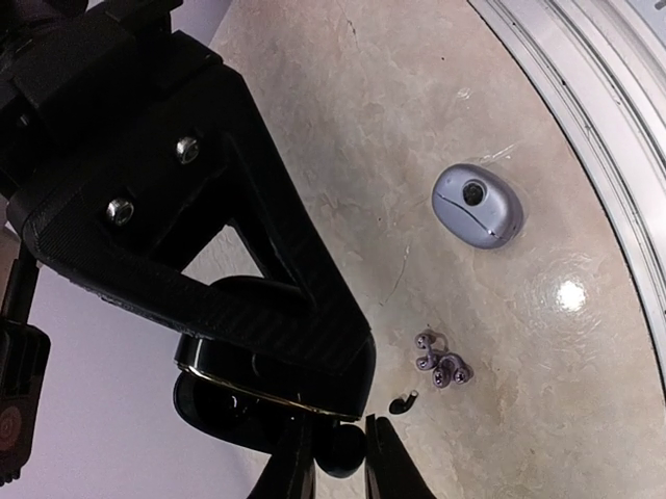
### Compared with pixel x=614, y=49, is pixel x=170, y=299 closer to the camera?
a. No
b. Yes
b.

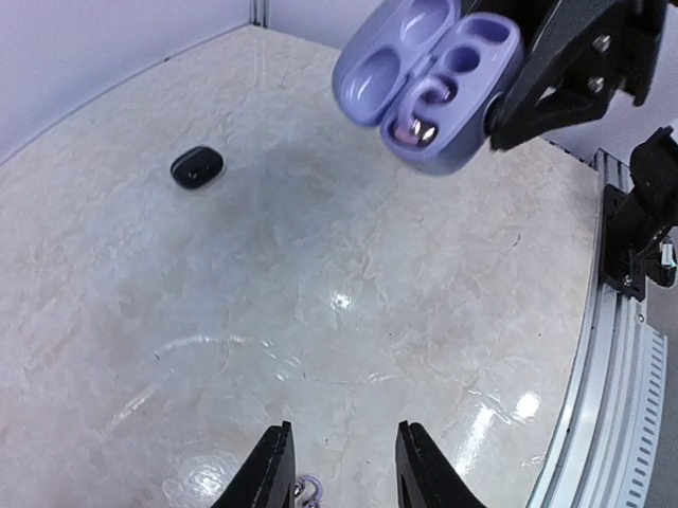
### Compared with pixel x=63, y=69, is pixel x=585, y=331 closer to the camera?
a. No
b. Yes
b.

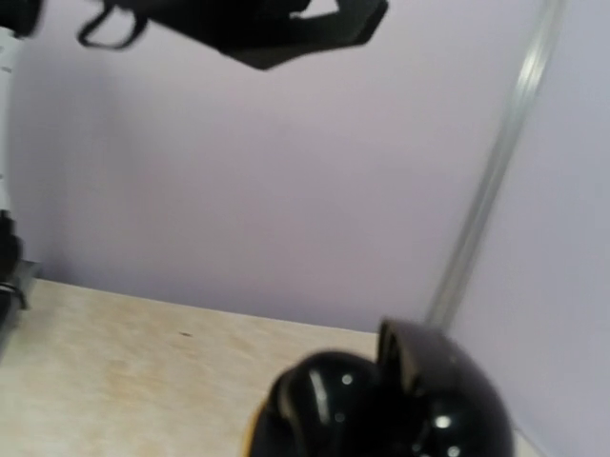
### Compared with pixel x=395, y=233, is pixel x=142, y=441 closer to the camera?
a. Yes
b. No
a.

